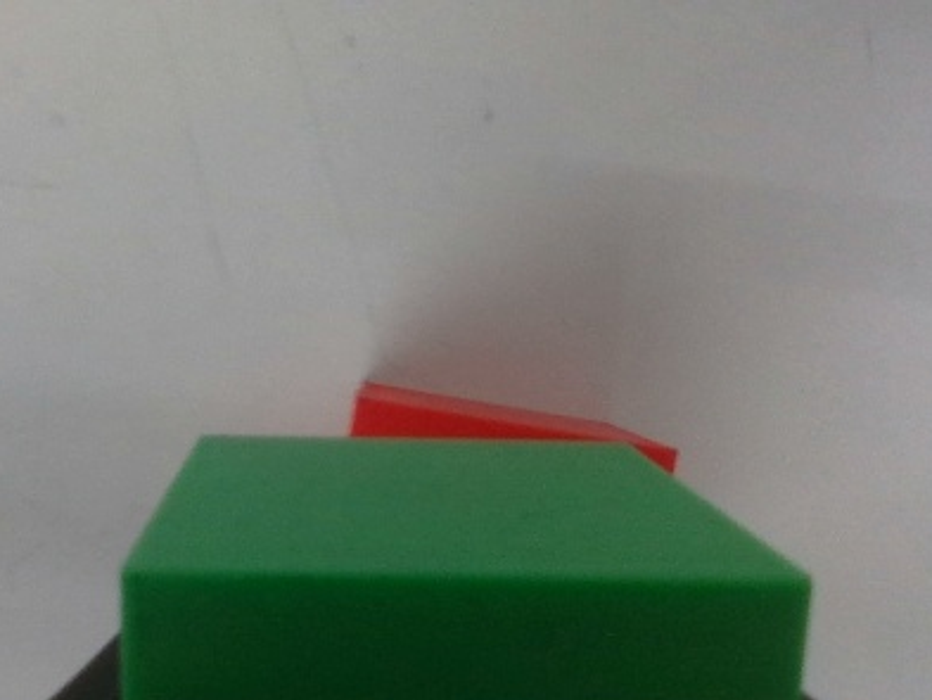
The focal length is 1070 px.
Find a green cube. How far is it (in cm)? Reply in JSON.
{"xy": [463, 632], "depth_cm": 8.7}
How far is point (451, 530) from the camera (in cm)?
10.2
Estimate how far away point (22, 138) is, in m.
0.20
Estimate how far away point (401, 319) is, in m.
0.21
